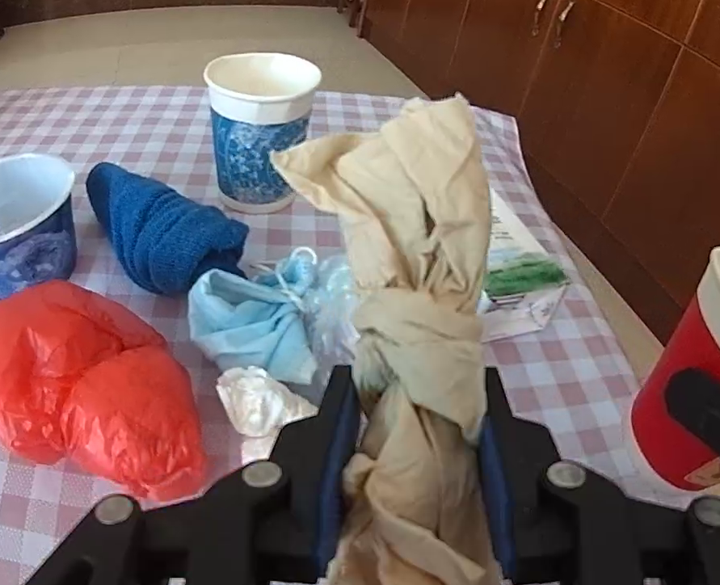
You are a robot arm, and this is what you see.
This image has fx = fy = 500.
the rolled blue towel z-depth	213 mm
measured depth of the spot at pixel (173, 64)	1572 mm
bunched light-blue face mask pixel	(252, 320)
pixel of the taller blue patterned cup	(262, 130)
